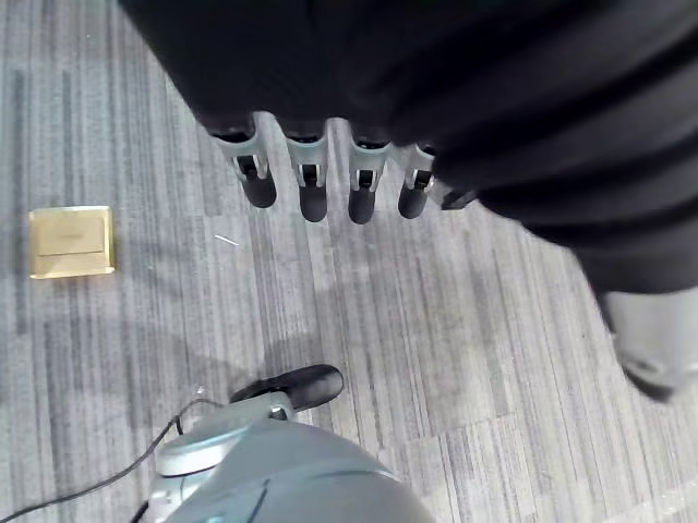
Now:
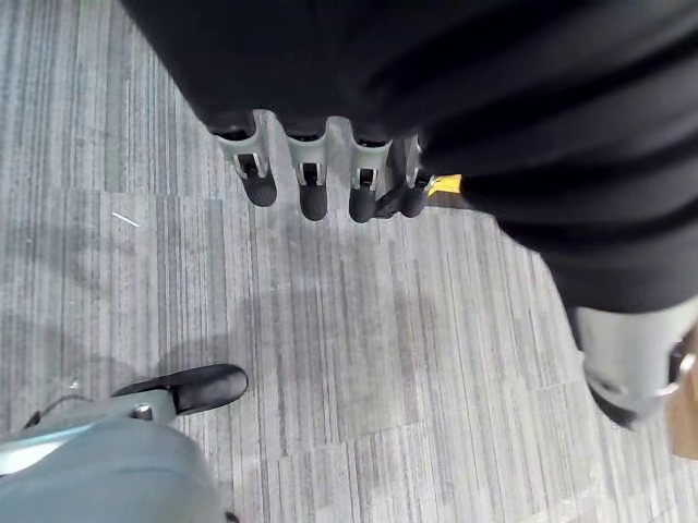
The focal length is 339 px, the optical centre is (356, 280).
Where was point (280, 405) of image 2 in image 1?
[373, 401]
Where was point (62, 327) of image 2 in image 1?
[185, 341]
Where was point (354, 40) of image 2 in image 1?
on the gripper
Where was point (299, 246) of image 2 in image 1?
[376, 248]
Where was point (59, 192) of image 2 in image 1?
[169, 221]
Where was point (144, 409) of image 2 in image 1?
[276, 410]
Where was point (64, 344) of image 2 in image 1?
[189, 356]
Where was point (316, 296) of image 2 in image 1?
[397, 295]
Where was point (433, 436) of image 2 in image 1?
[525, 427]
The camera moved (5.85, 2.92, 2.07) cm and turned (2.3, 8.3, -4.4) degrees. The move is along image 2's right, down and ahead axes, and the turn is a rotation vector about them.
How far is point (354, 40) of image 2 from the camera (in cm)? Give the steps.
Same point in image 1: it moves with the camera, so can't triangulate
Depth by eye ≈ 6.4 cm
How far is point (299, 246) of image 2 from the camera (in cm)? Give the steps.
Same point in image 1: (376, 248)
Lens distortion: small
Without the rotation = (376, 248) rotated by (-2.3, -8.3, 4.4) degrees = (329, 261)
Shift in x = 329 - 299 = 30 px
Pixels from centre = 329 - 356 = -27 px
Depth = (focal length × move right - pixels from centre × move ahead) / shift = (339 × 5.85 - (-27) × 2.07) / 30 = (1983.15 - (-55.89)) / 30 = 2039.04 / 30 = 68.0 cm
